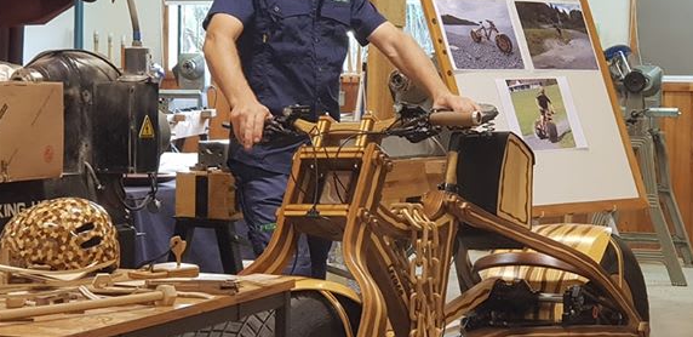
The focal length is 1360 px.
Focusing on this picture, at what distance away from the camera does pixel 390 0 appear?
5.91 m

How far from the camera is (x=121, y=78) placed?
4105 mm

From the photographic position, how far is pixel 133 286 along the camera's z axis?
7.13ft

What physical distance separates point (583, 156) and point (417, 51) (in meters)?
1.14

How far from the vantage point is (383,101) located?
6.09m

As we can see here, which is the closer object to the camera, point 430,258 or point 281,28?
point 430,258

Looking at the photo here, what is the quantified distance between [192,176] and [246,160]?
0.60m

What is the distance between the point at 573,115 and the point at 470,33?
53cm

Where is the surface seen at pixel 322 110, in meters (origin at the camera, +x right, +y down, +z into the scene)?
(-0.07, -0.17, 4.01)

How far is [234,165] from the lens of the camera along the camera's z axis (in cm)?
381

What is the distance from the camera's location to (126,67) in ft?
14.2

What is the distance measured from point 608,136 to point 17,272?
3252 millimetres

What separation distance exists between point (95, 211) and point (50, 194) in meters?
1.35

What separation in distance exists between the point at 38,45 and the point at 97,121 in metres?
6.58

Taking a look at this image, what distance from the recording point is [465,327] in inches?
148

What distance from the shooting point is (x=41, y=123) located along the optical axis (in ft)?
11.5

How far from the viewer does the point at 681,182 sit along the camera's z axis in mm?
9183

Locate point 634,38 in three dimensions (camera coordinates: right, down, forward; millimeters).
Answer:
(1975, -894, 9280)

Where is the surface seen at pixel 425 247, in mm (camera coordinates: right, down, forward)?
(186, 186, 3190)

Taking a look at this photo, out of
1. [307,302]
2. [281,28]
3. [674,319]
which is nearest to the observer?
[307,302]

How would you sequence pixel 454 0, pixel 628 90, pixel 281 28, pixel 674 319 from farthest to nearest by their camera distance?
pixel 628 90 → pixel 674 319 → pixel 454 0 → pixel 281 28

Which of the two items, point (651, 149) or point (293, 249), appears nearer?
point (293, 249)

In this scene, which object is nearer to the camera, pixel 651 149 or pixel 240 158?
pixel 240 158
